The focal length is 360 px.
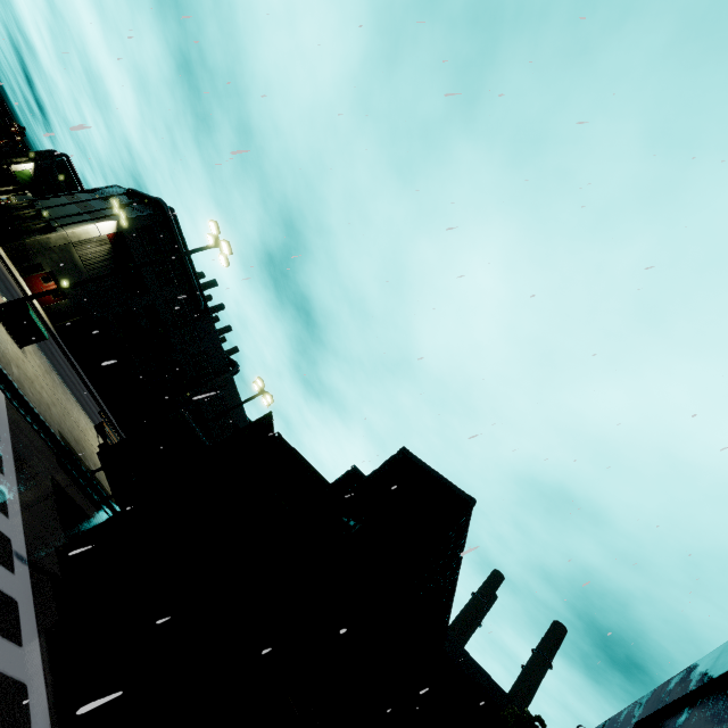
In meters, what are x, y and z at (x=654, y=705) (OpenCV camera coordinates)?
(8.83, 10.39, 11.06)

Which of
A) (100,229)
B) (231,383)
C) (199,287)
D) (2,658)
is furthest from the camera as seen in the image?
(231,383)

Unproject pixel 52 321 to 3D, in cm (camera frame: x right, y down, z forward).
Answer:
(-3093, -424, 3619)

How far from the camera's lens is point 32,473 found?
9656mm

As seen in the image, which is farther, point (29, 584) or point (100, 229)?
point (100, 229)

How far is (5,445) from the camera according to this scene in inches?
352

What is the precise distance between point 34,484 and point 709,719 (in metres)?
17.4

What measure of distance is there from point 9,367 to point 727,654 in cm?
2193

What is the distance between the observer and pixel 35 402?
12906 millimetres

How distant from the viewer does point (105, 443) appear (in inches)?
515

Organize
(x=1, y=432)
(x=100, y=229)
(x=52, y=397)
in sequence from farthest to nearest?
(x=100, y=229) > (x=52, y=397) > (x=1, y=432)

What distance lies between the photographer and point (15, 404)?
11352 millimetres

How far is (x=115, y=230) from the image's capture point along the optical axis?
36.4m

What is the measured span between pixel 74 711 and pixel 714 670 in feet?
44.5

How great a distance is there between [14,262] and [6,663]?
1598 inches

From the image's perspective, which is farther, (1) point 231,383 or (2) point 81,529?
(1) point 231,383

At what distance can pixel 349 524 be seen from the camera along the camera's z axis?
825cm

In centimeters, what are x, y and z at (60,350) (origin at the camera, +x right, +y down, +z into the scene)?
(-2780, -120, 3338)

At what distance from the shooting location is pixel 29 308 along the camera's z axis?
1538 cm

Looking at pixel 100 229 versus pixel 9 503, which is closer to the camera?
pixel 9 503

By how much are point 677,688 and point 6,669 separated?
50.9 feet

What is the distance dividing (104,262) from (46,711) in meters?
41.7

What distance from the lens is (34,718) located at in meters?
4.79
